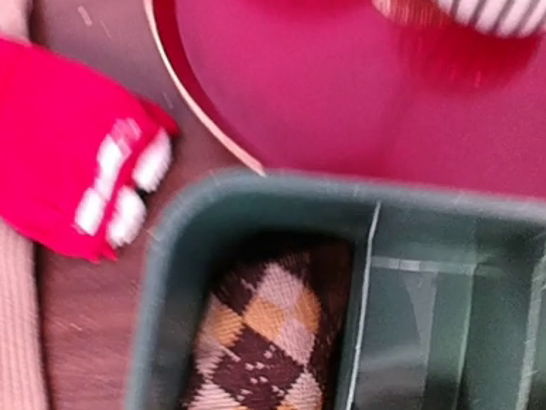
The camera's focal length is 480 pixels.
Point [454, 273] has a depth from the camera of 208 millimetres.
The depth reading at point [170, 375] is 148 millimetres.
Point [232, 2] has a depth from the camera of 241 millimetres.
